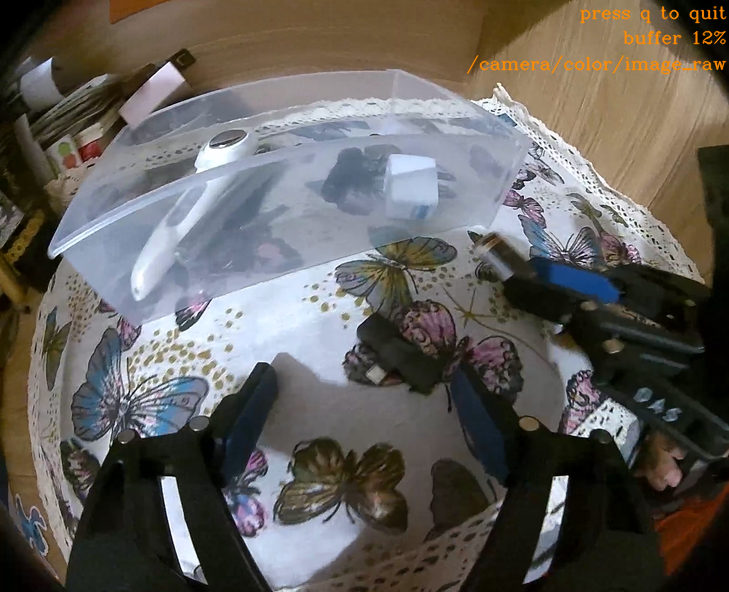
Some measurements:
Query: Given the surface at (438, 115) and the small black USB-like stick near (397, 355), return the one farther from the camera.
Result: The surface at (438, 115).
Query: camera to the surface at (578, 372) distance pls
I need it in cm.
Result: About 12.5 centimetres.
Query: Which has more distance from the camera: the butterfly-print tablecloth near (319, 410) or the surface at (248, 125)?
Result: The surface at (248, 125).
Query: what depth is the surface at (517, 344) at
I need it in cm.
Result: About 13.4 centimetres.
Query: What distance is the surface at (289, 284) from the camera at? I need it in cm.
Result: About 14.5 centimetres.
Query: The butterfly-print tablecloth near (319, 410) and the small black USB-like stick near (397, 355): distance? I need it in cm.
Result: About 4.2 centimetres.
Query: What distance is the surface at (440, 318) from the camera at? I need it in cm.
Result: About 14.1 centimetres.
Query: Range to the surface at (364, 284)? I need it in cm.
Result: About 14.8 centimetres.
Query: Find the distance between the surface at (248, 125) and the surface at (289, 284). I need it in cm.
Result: About 20.2 centimetres.
